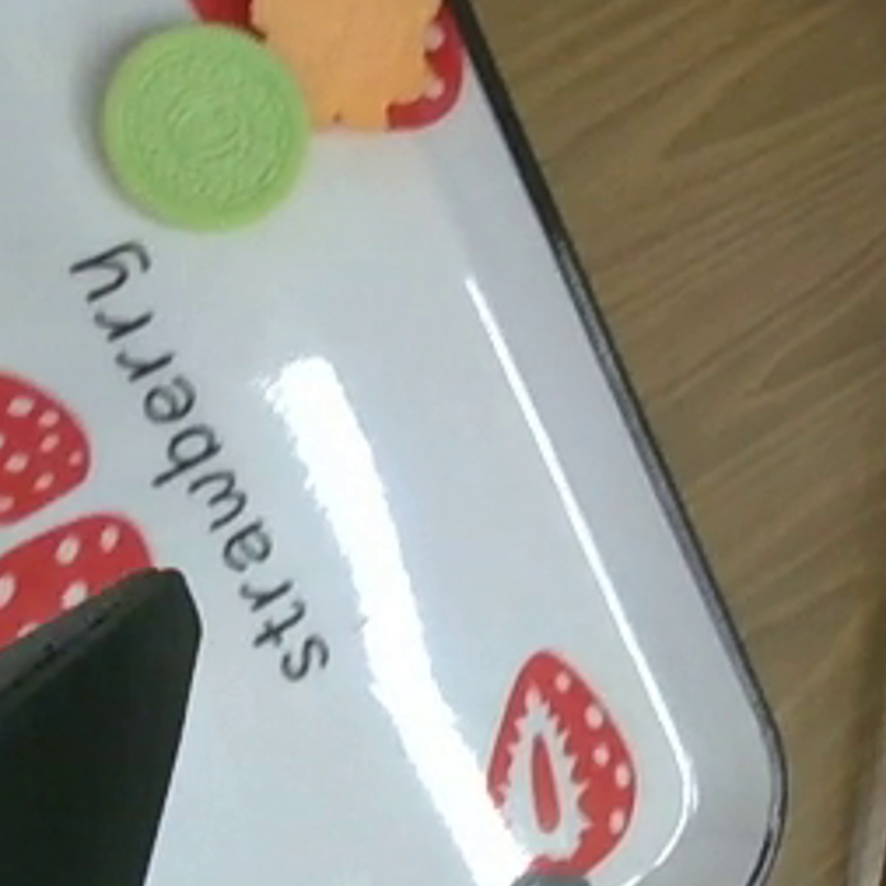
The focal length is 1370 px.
1. Width across the green cookie, please. Give it in centimetres. Answer in a sentence.
I'd estimate 4.3 cm.
2. what is distance of the green cookie to the camera
Give it in centimetres. Tell me briefly.
Somewhere near 29.3 cm.
